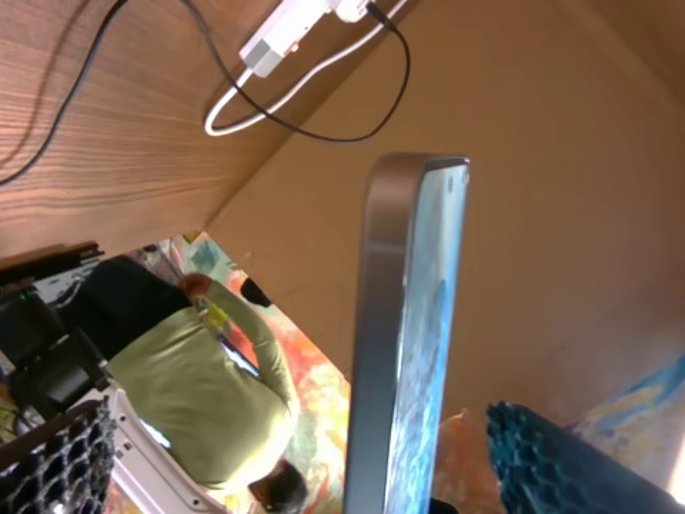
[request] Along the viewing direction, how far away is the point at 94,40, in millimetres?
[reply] Roughly 307 millimetres
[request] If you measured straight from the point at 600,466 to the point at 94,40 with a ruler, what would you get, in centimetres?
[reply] Roughly 36.4 centimetres
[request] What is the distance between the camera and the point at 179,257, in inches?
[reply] Roughly 98.3 inches
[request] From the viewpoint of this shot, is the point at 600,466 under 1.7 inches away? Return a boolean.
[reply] False
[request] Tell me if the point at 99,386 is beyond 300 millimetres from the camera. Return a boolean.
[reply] True
